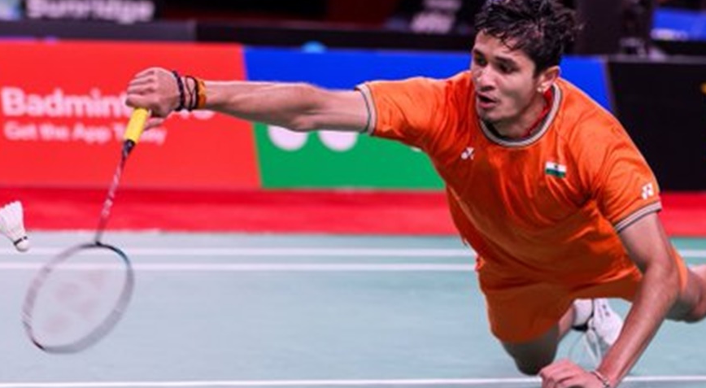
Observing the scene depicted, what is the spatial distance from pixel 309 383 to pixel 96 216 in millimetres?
3751

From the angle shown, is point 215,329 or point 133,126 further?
point 215,329

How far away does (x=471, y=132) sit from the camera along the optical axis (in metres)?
5.30

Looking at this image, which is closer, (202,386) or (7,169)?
(202,386)

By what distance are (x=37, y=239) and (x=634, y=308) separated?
4.62 m

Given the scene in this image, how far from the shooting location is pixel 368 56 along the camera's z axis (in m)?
10.7

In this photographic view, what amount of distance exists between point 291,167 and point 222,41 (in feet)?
11.5

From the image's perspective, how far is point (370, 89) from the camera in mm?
5147

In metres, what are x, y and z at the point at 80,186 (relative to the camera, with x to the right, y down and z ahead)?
(-1.64, -0.04, 10.47)

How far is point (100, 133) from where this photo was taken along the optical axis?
1038 cm

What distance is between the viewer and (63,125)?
409 inches

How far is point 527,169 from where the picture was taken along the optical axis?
208 inches

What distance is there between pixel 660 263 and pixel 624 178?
27 cm

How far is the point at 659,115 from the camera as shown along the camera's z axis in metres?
11.0

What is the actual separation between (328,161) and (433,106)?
18.0ft

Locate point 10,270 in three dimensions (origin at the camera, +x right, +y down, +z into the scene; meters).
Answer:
(-1.59, 0.36, 8.09)

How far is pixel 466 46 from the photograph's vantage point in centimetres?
1386

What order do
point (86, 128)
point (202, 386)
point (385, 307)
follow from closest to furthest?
point (202, 386), point (385, 307), point (86, 128)

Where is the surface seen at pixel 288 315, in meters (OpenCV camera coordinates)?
(-0.28, 0.52, 7.43)

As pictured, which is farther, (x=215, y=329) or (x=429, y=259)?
(x=429, y=259)

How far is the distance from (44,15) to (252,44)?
4.06 meters

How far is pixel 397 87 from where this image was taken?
523 cm

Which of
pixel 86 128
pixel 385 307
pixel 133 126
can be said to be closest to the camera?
pixel 133 126
